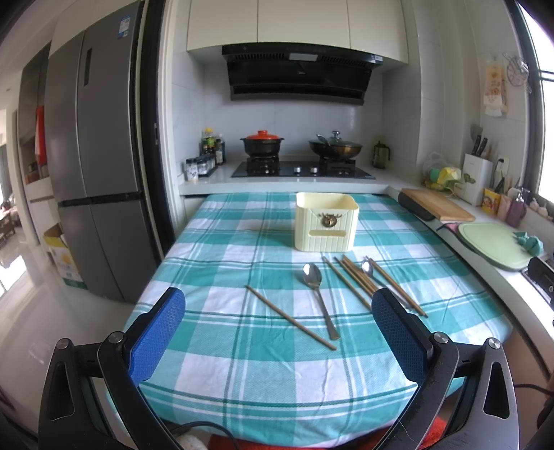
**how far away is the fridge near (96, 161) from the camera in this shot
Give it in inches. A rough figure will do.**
About 33 inches

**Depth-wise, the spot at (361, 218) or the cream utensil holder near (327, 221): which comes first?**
The cream utensil holder near (327, 221)

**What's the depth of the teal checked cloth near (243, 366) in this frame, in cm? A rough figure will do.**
About 29 centimetres

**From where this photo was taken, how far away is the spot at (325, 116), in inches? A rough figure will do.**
About 55 inches

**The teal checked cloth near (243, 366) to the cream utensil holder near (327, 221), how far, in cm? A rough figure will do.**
About 39 centimetres

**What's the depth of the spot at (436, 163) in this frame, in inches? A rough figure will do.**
About 37 inches

